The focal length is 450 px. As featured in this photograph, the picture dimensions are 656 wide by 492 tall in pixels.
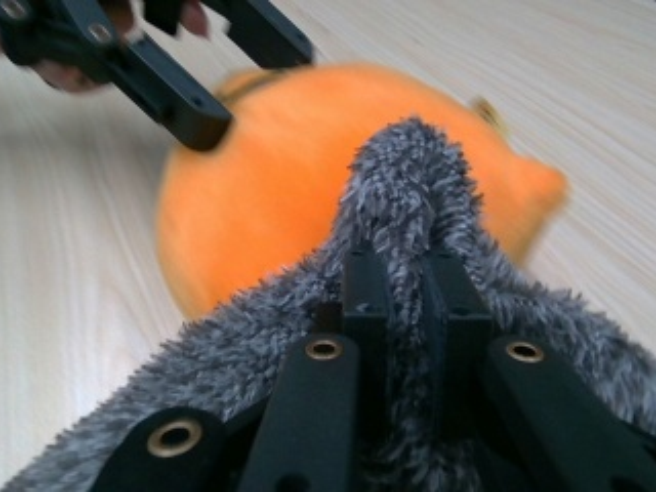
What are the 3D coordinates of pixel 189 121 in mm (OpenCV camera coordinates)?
(-44, -40, 145)

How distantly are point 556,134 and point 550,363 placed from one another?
0.844 ft

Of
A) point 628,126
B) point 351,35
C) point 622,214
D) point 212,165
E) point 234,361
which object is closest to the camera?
point 234,361

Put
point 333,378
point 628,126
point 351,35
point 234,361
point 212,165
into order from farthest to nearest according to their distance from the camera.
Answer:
point 351,35 > point 628,126 > point 212,165 > point 234,361 > point 333,378

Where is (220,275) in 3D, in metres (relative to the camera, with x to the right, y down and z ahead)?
(-0.030, 0.008, 0.125)

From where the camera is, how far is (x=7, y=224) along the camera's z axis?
0.790 ft

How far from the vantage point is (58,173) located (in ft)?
0.880

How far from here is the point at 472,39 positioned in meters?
0.371

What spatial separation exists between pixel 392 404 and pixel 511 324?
0.097ft

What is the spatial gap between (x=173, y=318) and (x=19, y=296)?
0.075 meters

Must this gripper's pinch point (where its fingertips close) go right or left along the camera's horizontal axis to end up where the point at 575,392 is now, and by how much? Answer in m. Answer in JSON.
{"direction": "right", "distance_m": 0.018}

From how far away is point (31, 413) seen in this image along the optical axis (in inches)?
6.73

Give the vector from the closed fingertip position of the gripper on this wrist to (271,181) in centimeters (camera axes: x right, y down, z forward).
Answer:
(-3.0, -2.4, 0.9)

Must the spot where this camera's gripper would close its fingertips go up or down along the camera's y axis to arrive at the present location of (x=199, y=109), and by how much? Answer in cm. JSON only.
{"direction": "up", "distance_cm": 4.9}

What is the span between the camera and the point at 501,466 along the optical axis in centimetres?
5.9

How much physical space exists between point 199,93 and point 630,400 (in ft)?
0.464

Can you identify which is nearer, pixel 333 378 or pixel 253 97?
pixel 333 378

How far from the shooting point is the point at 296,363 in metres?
0.065

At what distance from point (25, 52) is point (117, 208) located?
109 mm

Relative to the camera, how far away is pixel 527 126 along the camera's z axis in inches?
11.18

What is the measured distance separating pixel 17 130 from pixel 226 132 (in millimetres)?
230

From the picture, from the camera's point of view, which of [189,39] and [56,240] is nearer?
[56,240]

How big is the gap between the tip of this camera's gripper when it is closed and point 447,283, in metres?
0.036

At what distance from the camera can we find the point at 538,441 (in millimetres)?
49

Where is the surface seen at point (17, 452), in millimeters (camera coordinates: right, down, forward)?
(-109, 72, 162)

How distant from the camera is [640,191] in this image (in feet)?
0.778

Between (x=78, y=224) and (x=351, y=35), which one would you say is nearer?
(x=78, y=224)
